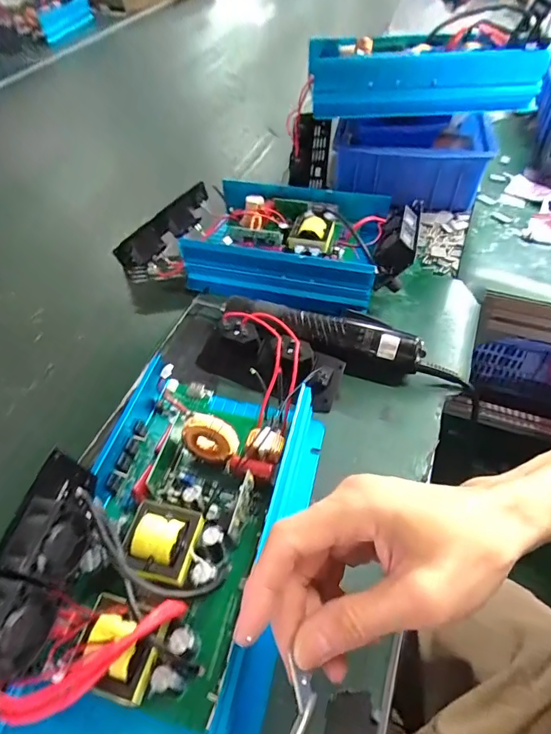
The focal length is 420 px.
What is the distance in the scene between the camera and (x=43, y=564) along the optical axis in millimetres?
228

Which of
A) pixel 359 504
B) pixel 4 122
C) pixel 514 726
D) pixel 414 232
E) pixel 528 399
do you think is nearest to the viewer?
pixel 359 504

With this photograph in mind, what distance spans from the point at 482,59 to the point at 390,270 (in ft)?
0.762

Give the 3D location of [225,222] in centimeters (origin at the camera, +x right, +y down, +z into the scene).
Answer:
(-6.3, -18.1, 52.7)

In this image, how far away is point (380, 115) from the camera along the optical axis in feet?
1.633

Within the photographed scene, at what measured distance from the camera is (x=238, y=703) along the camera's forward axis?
261 millimetres

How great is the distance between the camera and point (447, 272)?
0.506m

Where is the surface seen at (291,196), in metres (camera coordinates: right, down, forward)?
(0.020, -0.214, 0.530)

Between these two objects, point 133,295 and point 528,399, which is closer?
point 133,295

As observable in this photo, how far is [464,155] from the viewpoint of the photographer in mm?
507

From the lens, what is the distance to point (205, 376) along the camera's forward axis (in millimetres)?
418

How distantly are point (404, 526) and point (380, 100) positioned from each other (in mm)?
490

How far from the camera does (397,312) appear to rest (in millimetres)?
462

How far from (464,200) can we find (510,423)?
0.627 meters

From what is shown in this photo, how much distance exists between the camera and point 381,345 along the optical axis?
395 millimetres

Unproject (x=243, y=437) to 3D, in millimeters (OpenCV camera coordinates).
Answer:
(-28, 61, 365)

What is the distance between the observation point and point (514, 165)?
2.101ft

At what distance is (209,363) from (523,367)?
0.950 metres

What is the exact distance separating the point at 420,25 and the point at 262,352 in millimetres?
853

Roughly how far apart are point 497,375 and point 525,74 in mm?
796

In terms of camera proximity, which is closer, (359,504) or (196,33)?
(359,504)

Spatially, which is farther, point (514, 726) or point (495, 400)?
point (495, 400)

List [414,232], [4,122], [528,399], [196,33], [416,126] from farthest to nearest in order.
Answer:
[528,399]
[196,33]
[4,122]
[416,126]
[414,232]
